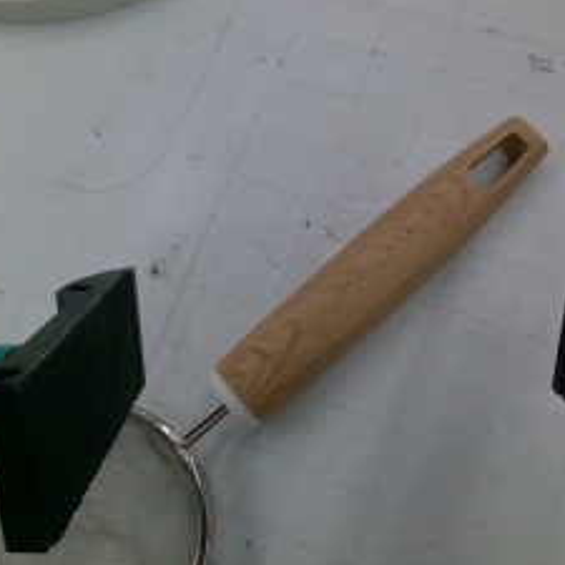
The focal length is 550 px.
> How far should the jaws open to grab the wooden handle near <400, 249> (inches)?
0.8 inches, roughly.
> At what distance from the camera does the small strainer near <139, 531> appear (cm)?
Somewhere near 15.7 centimetres.
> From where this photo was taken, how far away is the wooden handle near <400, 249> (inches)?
6.1 inches or so.
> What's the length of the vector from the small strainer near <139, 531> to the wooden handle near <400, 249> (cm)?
roughly 11.0 centimetres
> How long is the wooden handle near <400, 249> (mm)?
It measures roughly 120 millimetres.
